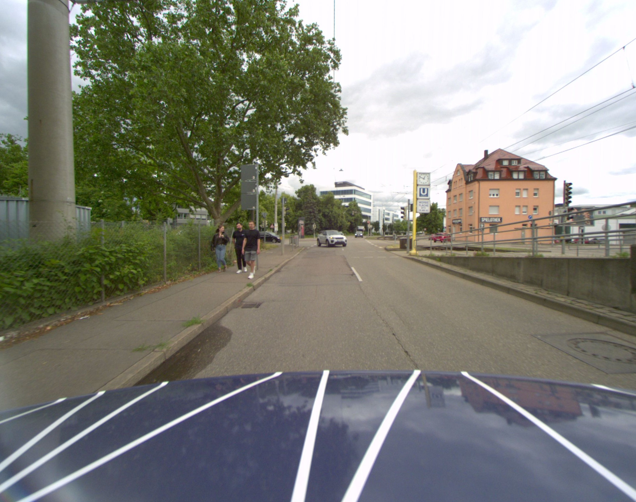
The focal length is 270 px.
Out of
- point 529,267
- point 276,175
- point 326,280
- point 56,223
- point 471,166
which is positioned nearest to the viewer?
point 56,223

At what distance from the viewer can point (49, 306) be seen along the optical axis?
447cm

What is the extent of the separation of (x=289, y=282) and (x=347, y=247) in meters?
14.3

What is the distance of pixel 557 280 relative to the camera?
210 inches

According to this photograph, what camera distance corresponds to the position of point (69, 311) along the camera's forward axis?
5071mm

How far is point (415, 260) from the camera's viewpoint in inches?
497

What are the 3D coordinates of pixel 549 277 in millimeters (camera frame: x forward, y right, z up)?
(5487, 4847, -546)

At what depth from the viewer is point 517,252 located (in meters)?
17.9

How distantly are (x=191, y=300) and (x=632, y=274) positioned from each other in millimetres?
8015

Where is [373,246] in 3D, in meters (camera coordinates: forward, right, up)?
(23.60, 4.94, 0.43)

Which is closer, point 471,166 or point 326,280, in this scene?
point 326,280

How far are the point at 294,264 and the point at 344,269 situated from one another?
3.65m

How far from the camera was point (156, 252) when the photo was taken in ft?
23.4

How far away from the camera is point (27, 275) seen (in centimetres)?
417

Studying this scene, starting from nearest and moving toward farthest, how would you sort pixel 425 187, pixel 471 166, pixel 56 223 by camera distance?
pixel 56 223 → pixel 425 187 → pixel 471 166

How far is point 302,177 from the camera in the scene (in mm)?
26615

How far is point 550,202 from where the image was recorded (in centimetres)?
4765

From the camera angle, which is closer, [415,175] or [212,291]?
[212,291]

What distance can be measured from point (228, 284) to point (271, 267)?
3.70m

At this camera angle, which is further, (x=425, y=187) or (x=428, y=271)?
(x=425, y=187)

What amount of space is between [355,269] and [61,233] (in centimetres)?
856

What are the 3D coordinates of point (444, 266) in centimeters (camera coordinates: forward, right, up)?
(991, 475, -56)

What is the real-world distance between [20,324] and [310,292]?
17.6 feet
